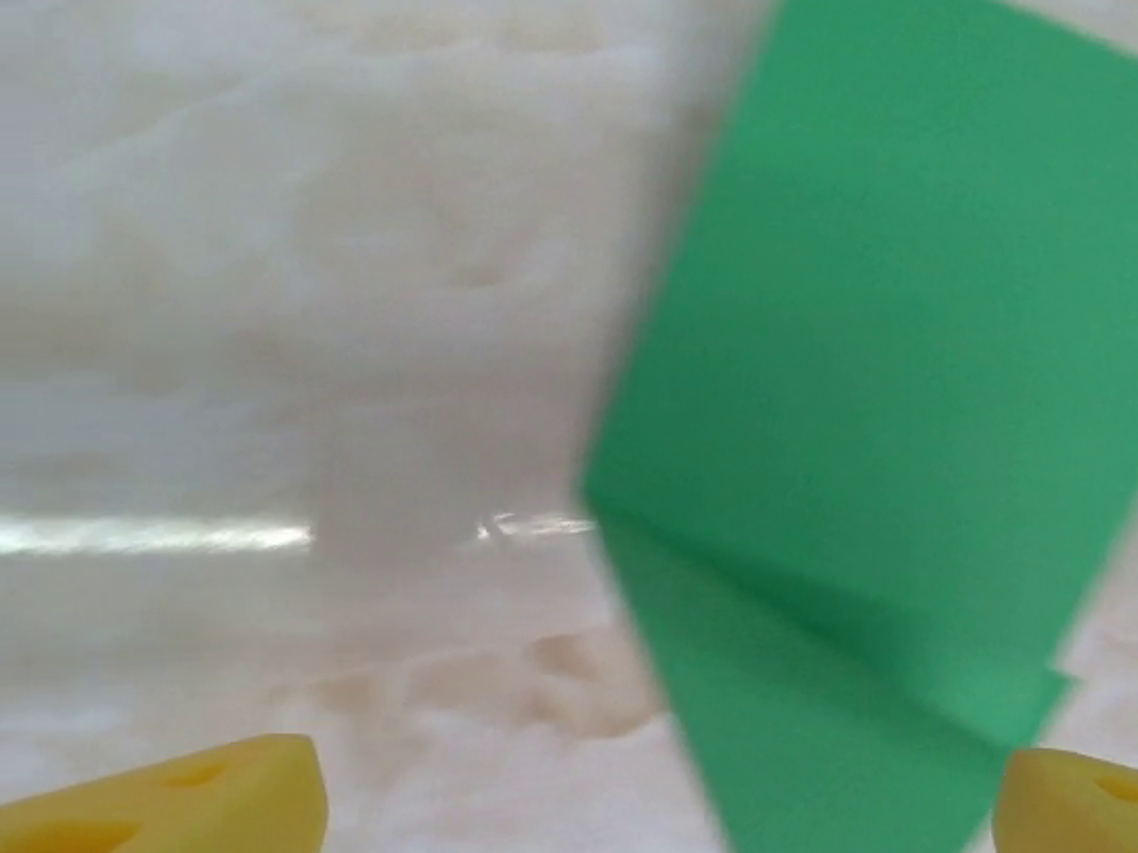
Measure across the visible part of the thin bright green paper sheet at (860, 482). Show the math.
True size ≈ 18.4 cm
Endpoints: (714, 799), (1068, 32)
Apparent size = √((1068 − 714)² + (799 − 32)²) = 845 px
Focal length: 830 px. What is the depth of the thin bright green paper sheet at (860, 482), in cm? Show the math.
Depth = focal length × true size ÷ apparent size = 830 × 18.4 ÷ 845 = 18.1 cm
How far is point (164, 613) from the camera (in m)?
0.13
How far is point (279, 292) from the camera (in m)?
0.14
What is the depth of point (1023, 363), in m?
0.18
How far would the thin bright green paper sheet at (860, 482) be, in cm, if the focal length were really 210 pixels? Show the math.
Depth = focal length × true size ÷ apparent size = 210 × 18.4 ÷ 845 = 4.6 cm
